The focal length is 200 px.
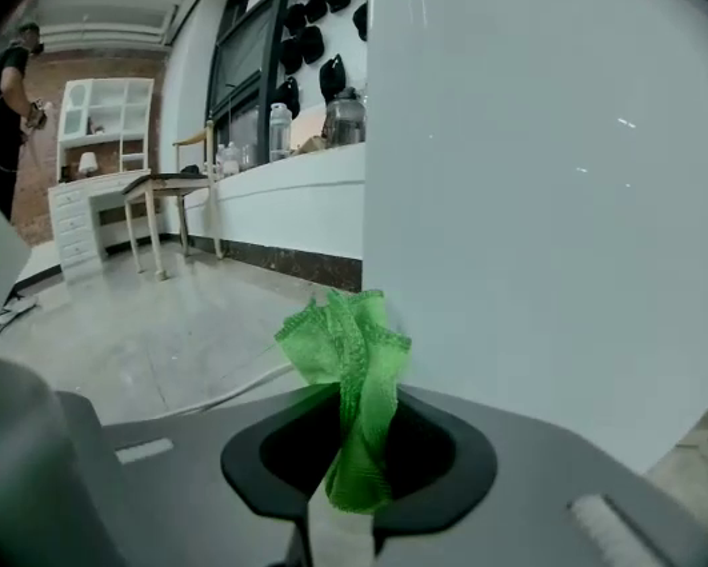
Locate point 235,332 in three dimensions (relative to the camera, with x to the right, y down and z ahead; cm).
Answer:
(-24.5, 10.0, 37.6)

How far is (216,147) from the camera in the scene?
1361 millimetres

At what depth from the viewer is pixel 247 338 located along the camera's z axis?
36.2cm

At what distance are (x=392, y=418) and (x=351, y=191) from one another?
18.95 inches

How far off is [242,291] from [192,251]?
3.180 feet

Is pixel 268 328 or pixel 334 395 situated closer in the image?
pixel 334 395

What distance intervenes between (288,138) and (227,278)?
1.850 ft

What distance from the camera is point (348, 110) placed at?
480mm

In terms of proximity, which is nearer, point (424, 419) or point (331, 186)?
point (424, 419)

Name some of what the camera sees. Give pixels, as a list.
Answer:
- cloth [348, 348]

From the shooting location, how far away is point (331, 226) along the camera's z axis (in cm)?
52.9

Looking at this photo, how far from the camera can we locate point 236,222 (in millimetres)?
784

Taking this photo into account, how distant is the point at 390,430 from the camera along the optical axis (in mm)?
81

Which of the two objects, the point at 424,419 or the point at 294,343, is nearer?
the point at 424,419

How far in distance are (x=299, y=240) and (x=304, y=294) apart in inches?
6.92

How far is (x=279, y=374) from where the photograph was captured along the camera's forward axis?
0.283 m

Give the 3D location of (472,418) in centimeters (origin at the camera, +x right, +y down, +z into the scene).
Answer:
(4.5, 5.2, 6.1)

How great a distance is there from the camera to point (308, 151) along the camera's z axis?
0.644 m
